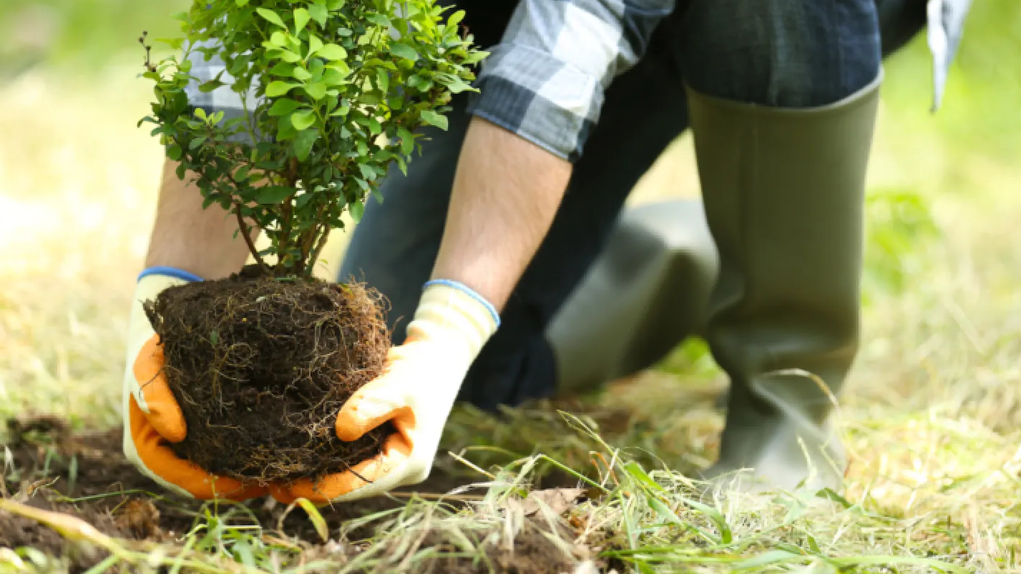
At what distance from the camera does the clump of dirt at pixel 270,372 appear? (Unit: centimeters)
=> ~124 cm.
Is the gardening glove at pixel 409,397 or the rubber boot at pixel 783,276 the nearer one?
=> The gardening glove.
which one closer to camera, point 822,189 or point 285,93?
=> Point 285,93.
Would you say point 770,374 sits under 65 cm away from the camera? (yes/no)
=> No.
